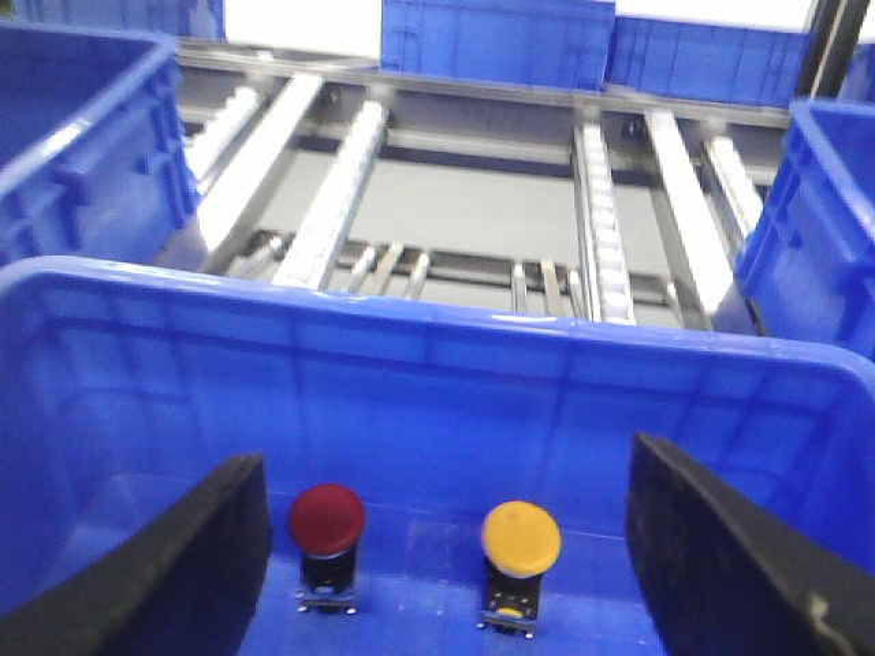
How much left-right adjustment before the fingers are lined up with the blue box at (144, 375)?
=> left by 16.4 cm
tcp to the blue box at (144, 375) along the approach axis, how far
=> 23.8 cm
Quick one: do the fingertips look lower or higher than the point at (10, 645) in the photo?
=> higher
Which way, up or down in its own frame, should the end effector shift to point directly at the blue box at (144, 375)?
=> down
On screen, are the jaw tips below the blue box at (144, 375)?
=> yes
